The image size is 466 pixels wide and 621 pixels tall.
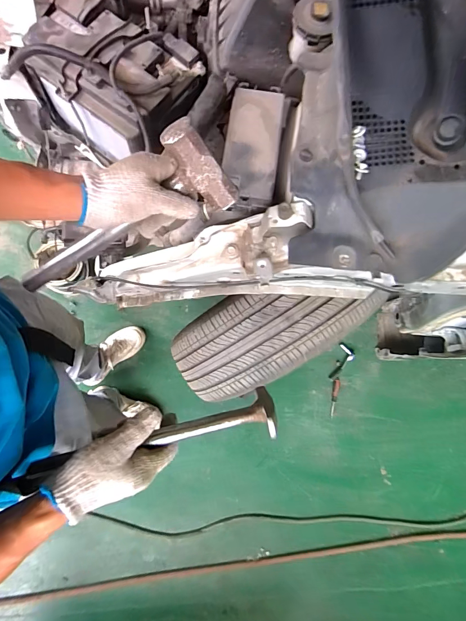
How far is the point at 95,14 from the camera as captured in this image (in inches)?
23.17

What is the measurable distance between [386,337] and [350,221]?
78.7 centimetres

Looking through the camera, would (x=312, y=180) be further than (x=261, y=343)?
No

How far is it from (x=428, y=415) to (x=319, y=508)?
0.541 metres

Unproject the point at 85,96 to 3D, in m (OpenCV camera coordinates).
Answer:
(-0.249, -0.360, 0.581)

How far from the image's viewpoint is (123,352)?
124.7 cm

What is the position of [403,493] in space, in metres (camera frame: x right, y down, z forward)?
(0.616, 0.658, 1.244)

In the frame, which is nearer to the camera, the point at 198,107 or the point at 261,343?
the point at 198,107

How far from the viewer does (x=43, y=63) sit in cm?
57.8

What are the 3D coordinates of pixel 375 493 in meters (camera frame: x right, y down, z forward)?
(0.512, 0.660, 1.243)

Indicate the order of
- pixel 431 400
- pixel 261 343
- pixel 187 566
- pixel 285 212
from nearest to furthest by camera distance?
pixel 285 212
pixel 261 343
pixel 187 566
pixel 431 400

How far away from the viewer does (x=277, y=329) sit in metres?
0.727

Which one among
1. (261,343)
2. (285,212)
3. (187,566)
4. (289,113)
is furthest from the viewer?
(187,566)

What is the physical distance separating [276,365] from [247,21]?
0.617 meters

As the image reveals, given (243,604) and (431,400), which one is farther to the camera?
(431,400)

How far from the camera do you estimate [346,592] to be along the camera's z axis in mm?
1174

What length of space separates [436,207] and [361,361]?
3.303ft

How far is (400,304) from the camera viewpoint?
1.040m

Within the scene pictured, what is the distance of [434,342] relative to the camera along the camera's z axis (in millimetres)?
1019

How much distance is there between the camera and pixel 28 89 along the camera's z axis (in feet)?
2.126

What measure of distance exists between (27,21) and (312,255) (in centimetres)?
63.6

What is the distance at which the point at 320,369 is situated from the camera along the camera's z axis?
1.341m

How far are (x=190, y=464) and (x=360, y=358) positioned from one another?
761mm
